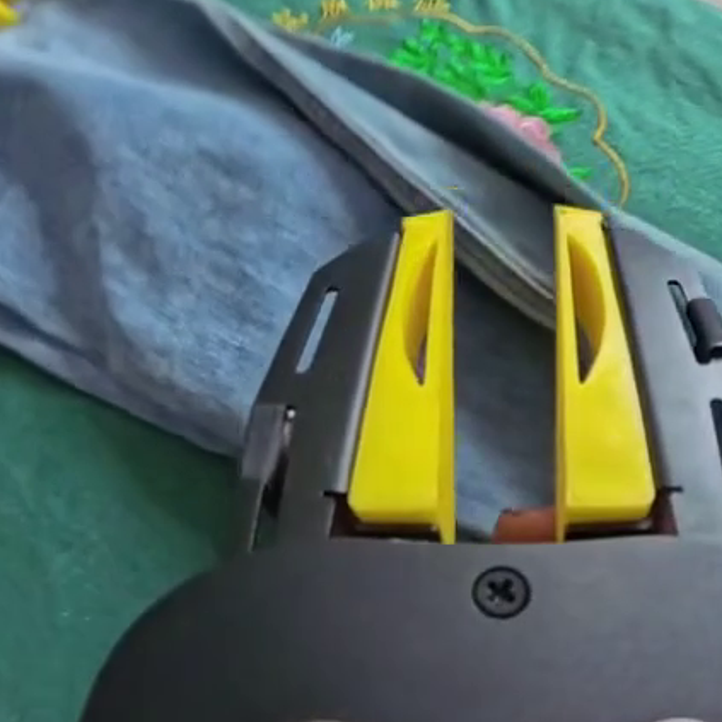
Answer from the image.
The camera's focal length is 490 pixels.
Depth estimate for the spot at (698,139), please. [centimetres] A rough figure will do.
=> 38 centimetres.
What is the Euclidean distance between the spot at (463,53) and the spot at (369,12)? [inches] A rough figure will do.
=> 5 inches.
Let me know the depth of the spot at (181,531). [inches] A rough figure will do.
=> 11 inches.
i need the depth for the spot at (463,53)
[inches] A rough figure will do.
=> 16 inches.
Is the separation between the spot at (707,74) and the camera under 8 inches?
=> No.
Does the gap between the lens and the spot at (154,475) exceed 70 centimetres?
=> No.
